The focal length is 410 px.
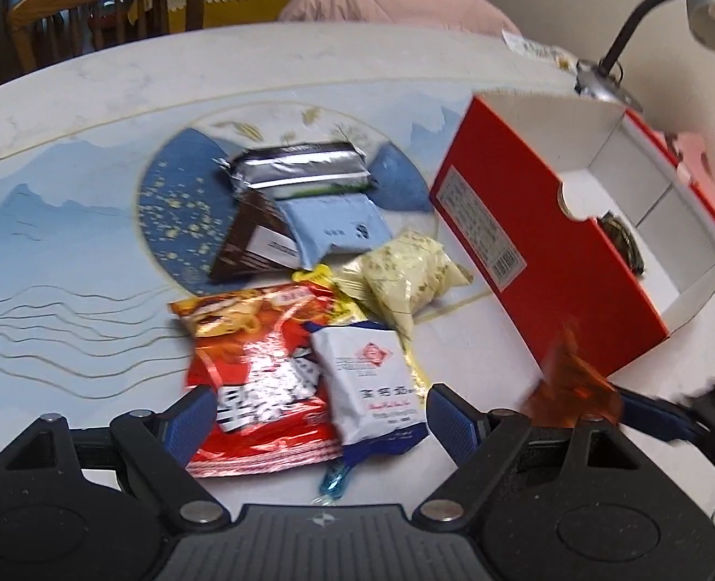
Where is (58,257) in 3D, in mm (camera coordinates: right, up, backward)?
(-215, 24, -238)

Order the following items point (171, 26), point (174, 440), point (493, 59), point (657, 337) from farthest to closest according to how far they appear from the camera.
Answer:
point (171, 26)
point (493, 59)
point (657, 337)
point (174, 440)

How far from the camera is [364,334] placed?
221mm

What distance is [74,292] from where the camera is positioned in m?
0.229

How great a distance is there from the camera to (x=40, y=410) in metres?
0.184

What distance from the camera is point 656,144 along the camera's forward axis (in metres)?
0.355

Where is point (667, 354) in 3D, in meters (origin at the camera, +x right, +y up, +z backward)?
(0.323, -0.064, -0.330)

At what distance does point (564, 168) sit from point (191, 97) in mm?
422

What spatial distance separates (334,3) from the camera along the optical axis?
665mm

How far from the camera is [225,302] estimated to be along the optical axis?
218 mm

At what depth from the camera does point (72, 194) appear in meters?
0.269

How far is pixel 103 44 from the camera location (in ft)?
5.358

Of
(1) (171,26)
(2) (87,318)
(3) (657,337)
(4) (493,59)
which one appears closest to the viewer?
(3) (657,337)

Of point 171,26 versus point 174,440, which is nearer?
point 174,440

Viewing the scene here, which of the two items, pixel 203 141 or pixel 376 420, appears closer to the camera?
pixel 376 420

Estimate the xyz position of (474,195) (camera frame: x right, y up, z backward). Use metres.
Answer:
(0.089, 0.071, -0.297)

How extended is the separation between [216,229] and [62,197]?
5.62 inches

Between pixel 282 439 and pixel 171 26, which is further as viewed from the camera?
pixel 171 26

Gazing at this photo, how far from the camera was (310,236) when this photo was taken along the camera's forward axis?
0.269 metres

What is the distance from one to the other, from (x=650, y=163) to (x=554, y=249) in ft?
0.910

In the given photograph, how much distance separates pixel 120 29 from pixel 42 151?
191.7 centimetres

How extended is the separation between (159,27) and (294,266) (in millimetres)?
1874
